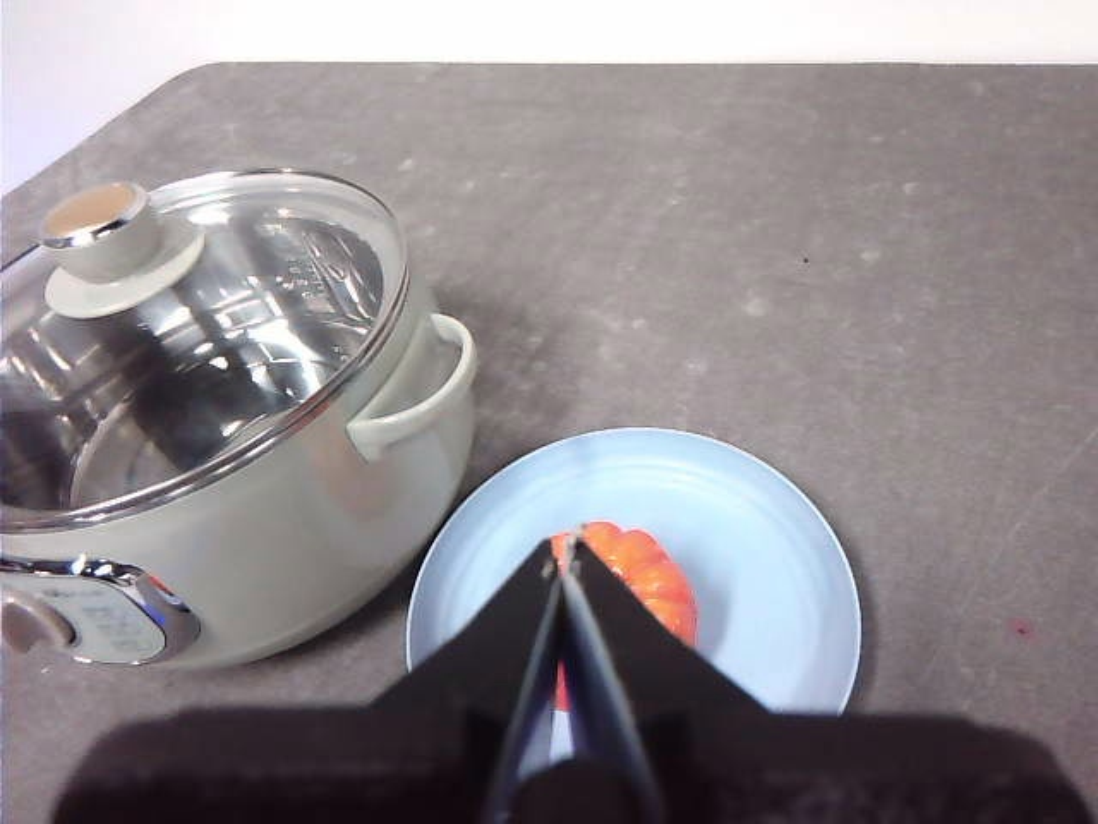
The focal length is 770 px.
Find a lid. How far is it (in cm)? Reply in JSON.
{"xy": [206, 337], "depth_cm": 44.3}
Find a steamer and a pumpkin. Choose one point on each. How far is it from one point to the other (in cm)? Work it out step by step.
Steamer: at (326, 496), depth ≈ 31.9 cm
Pumpkin: at (640, 574), depth ≈ 31.8 cm
Difference in the image plane ≈ 13.3 cm
Depth difference = 31.9 - 31.8 = 0.1 cm
Total distance = √(difference in the image plane² + depth difference²) = √(13.3² + 0.1²) = 13.3 cm
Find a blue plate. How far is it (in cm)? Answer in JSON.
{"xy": [757, 548], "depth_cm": 37.5}
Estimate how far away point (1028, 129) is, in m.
0.577
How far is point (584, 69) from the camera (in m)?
0.778
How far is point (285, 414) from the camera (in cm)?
30.0
